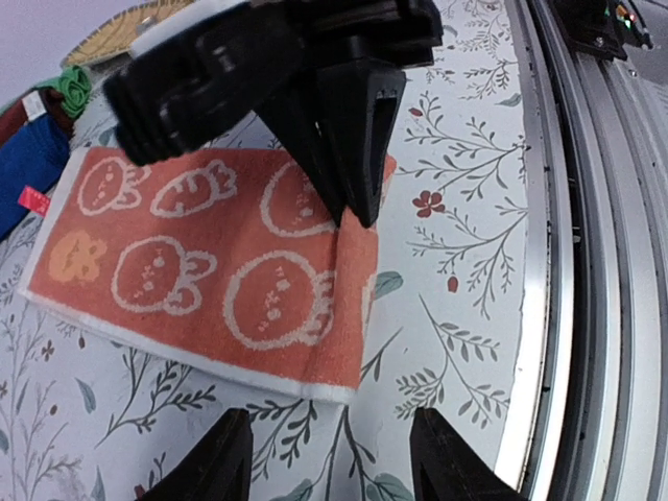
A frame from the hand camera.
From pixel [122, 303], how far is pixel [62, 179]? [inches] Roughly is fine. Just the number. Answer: 5
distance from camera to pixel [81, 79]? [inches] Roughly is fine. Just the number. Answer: 13
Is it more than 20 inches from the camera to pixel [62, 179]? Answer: no
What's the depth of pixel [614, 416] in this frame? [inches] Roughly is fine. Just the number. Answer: 5
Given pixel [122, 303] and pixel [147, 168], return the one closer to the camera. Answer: pixel [122, 303]
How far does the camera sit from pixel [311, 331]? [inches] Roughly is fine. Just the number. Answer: 6
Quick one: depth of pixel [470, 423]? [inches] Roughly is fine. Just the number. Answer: 5
